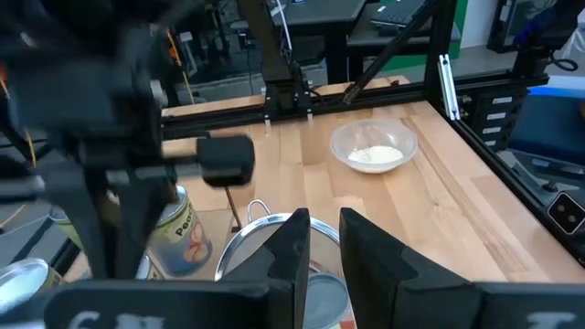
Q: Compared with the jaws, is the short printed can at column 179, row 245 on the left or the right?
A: left
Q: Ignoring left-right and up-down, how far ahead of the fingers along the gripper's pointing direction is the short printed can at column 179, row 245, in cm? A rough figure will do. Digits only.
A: 19
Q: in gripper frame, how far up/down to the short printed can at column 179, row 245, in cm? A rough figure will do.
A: down by 15
